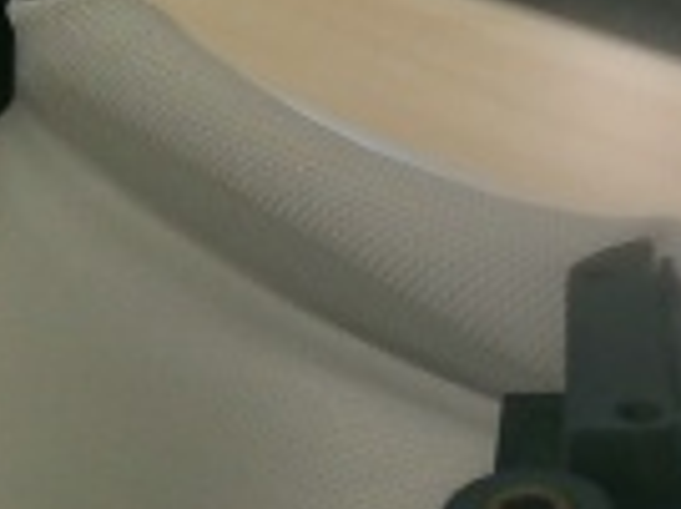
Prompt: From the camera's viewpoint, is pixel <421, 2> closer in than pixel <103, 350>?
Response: No

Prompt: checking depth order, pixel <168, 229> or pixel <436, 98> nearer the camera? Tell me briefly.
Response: Of pixel <436, 98> and pixel <168, 229>, the one nearer the lens is pixel <168, 229>.

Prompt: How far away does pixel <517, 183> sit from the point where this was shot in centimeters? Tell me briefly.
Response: Pixel <517, 183> lies at roughly 36.6 cm from the camera.

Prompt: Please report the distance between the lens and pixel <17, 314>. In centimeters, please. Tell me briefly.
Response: Looking through the camera, pixel <17, 314> is about 17.6 cm away.

